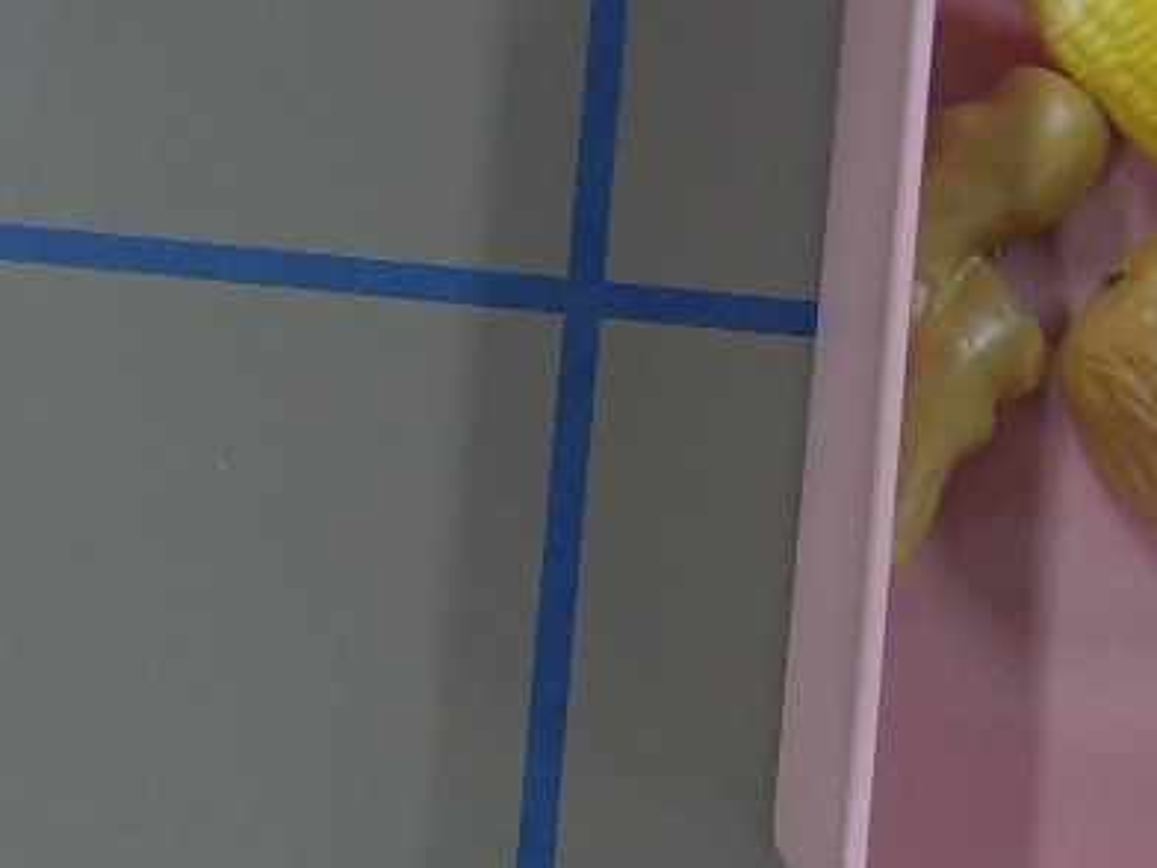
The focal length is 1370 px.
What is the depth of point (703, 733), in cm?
36.3
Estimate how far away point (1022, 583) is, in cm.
36.5
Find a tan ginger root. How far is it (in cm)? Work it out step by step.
Pixel: (1013, 157)
Endpoints: (894, 560), (1042, 68)
Size in the image = √((1042 - 894)² + (560 - 68)²) = 514 px
Physical size ≈ 13.0 cm
Distance = focal length · physical size / size in the image = 1370 · 13.0 / 514 = 34.6 cm
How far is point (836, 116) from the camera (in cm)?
36.7
